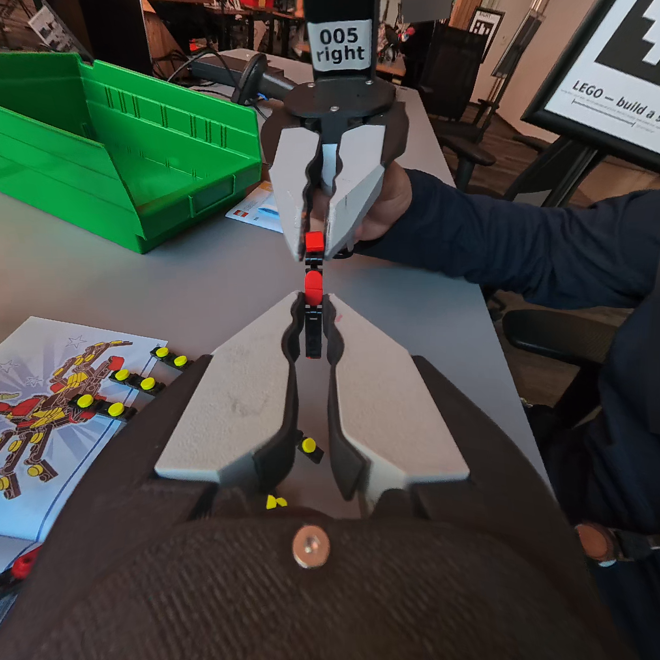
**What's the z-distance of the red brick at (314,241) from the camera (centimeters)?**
14.8 centimeters

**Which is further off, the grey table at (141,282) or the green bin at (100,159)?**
the grey table

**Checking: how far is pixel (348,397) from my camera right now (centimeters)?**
8.2 centimeters

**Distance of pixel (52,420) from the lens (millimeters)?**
178 millimeters

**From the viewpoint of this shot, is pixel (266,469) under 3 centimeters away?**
no

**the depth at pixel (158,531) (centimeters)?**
5.4 centimeters

